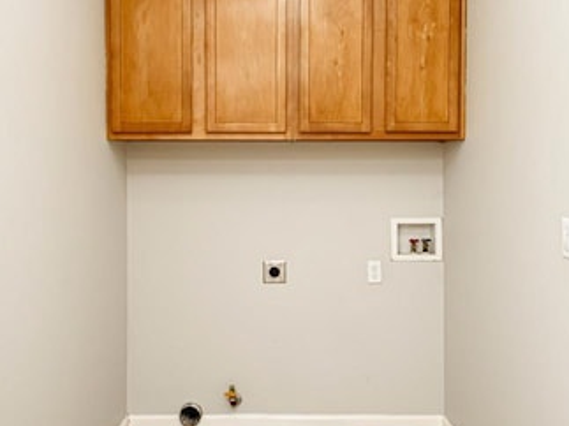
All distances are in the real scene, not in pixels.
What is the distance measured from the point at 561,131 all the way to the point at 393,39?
114 centimetres

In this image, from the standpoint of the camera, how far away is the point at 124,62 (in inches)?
106

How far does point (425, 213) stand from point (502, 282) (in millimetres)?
863

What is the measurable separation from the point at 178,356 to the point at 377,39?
1.93 m

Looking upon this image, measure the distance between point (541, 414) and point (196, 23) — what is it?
6.97 ft

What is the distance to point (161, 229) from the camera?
10.2 ft

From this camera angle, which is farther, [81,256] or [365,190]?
[365,190]

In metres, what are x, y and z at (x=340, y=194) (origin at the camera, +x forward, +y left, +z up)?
(3.10, -0.30, 0.10)

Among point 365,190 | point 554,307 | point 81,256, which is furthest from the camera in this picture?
point 365,190

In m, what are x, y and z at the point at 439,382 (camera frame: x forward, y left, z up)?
(3.17, -0.82, -0.90)

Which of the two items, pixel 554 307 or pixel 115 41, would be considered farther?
pixel 115 41

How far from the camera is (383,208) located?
10.2 ft

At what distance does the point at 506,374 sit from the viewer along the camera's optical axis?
227 centimetres

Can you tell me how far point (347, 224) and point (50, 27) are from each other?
5.80 feet

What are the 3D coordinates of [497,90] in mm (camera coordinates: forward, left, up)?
(2311, -850, 492)

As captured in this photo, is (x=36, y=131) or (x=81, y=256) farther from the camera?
(x=81, y=256)

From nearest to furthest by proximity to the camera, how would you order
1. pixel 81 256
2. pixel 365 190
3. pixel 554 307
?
1. pixel 554 307
2. pixel 81 256
3. pixel 365 190

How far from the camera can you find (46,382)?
6.73 ft

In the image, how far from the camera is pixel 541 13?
188cm

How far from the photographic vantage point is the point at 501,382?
2.32 metres

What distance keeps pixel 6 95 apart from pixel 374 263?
6.67ft

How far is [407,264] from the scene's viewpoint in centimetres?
313

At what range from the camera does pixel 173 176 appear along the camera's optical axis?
3.08 meters
